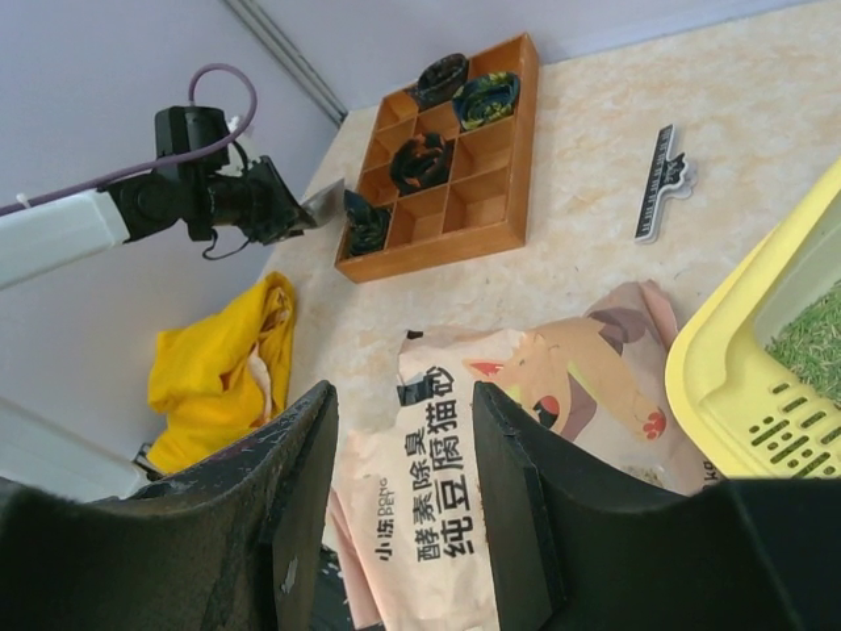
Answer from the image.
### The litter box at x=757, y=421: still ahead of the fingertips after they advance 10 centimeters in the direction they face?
no

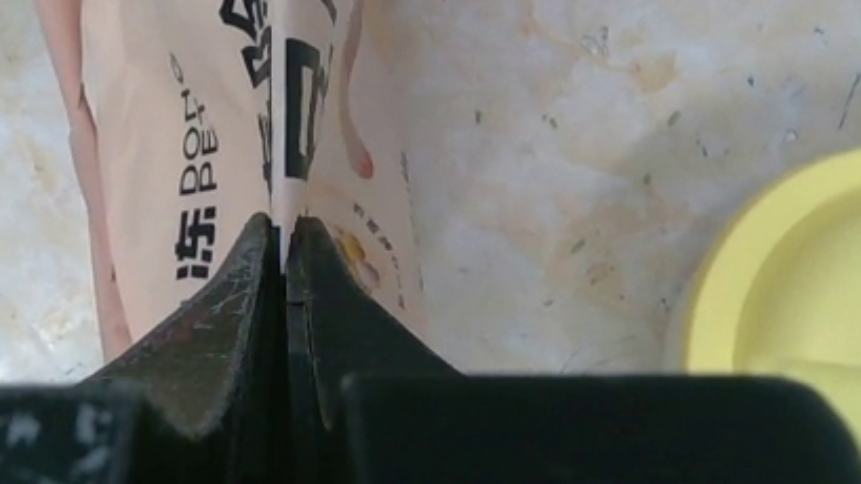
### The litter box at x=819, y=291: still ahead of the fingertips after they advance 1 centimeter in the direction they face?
yes

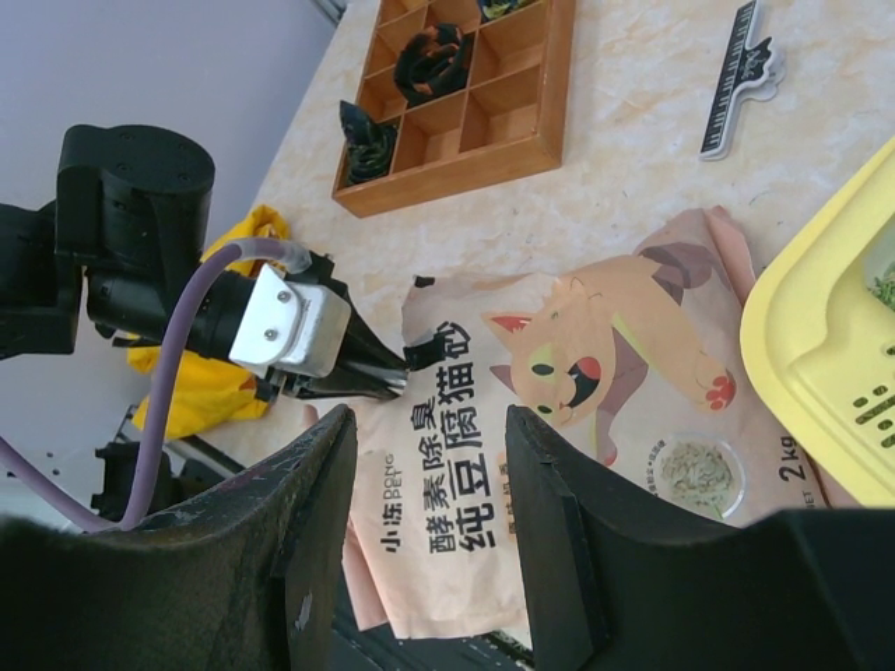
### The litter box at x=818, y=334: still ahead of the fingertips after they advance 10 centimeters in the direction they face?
no

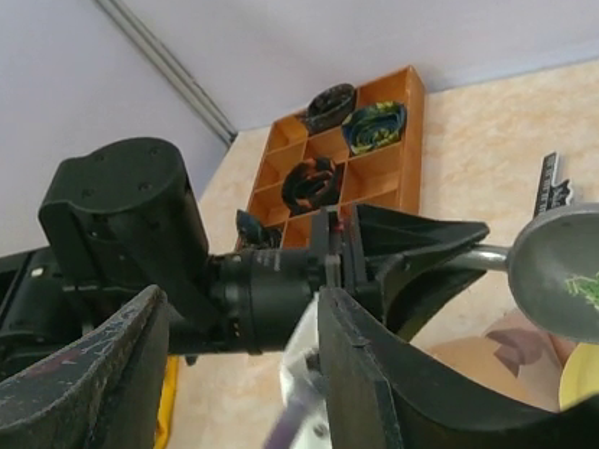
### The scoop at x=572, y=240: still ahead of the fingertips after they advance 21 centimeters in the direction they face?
no

